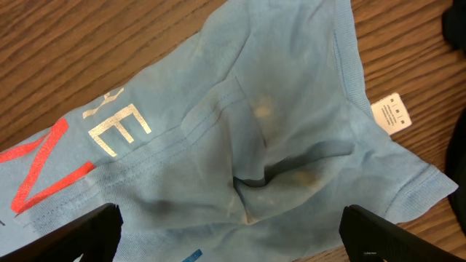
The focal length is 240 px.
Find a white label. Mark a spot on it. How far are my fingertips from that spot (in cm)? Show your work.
Where the fingertips would meet: pixel (230, 216), depth ≈ 9.5 cm
White label: pixel (391, 113), depth ≈ 17.0 cm
Ahead = object depth - fingertip depth = 17.0 - 9.5 = 7.5 cm
Right of the fingertips ≈ 11.7 cm
Down from the fingertips ≈ -4.7 cm
Distance = sqrt(ahead^2 + right^2 + down^2) = sqrt(7.5^2 + 11.7^2 + (-4.7)^2) = 14.7 cm
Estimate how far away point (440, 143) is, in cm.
17.1
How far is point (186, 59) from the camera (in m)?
0.144
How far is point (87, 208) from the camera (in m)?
0.147
